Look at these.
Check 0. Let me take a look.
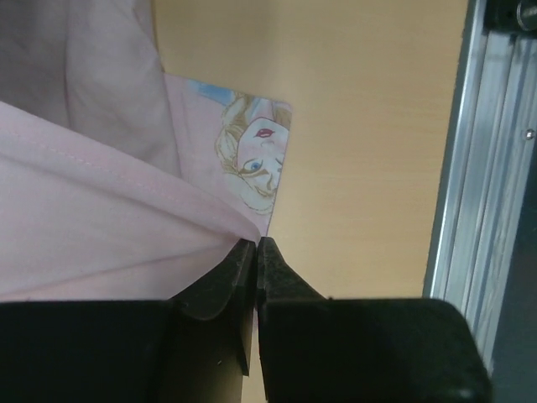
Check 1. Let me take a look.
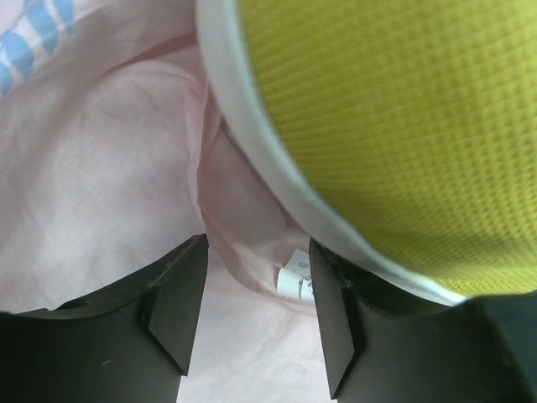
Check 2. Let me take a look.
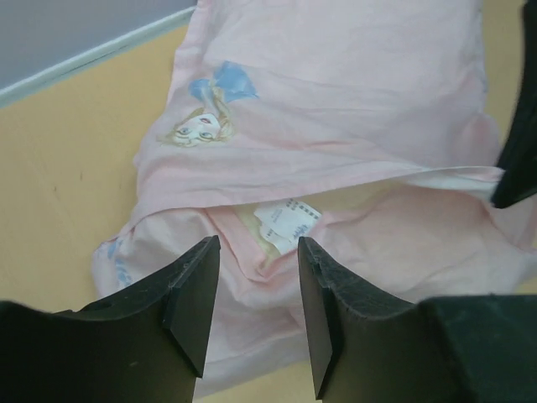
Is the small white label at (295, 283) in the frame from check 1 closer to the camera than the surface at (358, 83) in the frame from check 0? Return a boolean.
True
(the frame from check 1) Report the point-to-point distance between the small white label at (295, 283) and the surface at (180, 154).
3.8 inches
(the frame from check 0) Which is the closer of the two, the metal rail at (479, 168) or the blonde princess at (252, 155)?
The blonde princess
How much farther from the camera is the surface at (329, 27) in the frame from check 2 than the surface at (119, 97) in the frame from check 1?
10.7 inches
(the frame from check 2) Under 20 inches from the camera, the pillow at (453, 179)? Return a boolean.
True
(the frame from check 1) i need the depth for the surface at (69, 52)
5.8 inches
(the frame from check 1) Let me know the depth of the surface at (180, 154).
6.7 inches
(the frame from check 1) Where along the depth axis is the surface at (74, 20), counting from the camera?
5.7 inches
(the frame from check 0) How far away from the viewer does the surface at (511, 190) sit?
12.1 inches
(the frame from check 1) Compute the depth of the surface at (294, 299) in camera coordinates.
7.7 inches
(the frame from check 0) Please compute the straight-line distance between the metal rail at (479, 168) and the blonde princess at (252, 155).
8.2 inches
